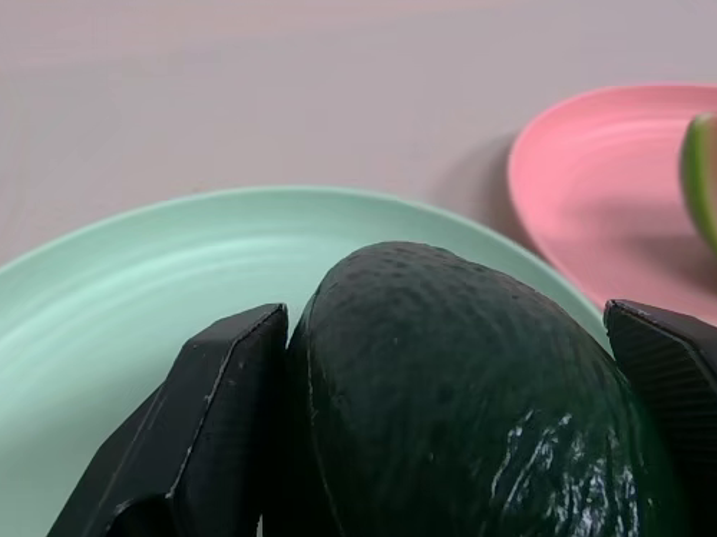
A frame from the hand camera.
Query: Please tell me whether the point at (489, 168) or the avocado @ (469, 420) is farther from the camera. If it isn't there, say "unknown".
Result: It would be the point at (489, 168).
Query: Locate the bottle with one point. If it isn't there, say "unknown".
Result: unknown
